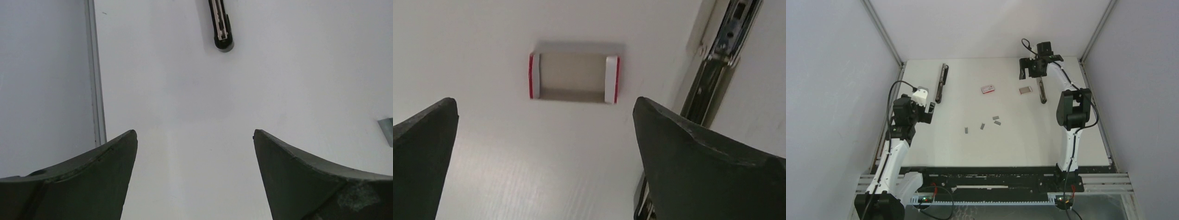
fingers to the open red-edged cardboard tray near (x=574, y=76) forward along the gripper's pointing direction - 2.8 inches.
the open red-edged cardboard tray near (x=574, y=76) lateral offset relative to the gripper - Right by 0.9 inches.
